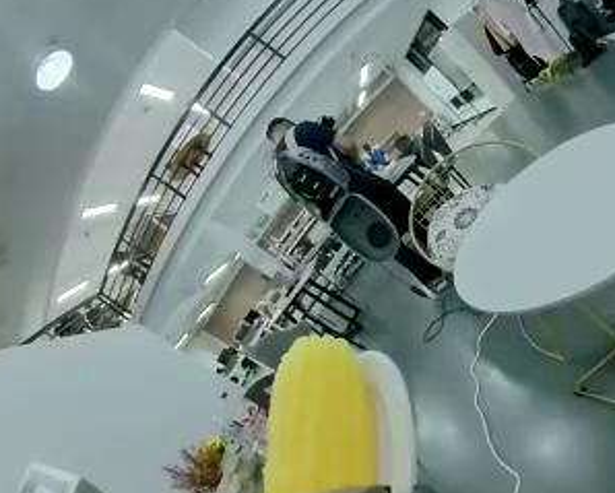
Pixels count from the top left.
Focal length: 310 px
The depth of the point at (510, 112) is 3.9 m.
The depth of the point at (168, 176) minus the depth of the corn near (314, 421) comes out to 5.4 m.
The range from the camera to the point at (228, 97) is 5.1 m.
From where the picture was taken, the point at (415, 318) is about 2.0 m away.
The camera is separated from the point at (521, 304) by 0.4 m.
